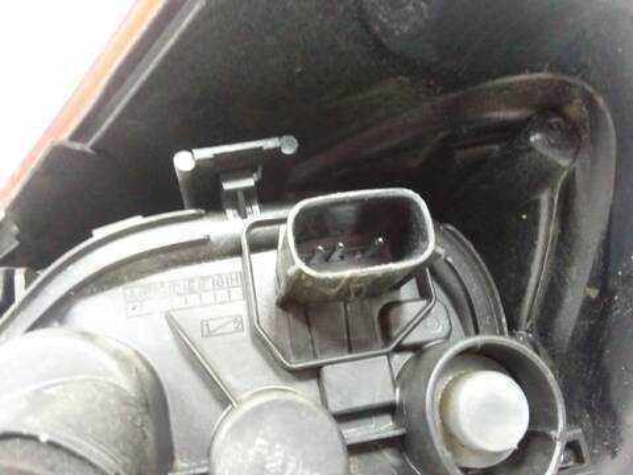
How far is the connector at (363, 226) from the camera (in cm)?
10.3
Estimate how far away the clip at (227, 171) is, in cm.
10.5
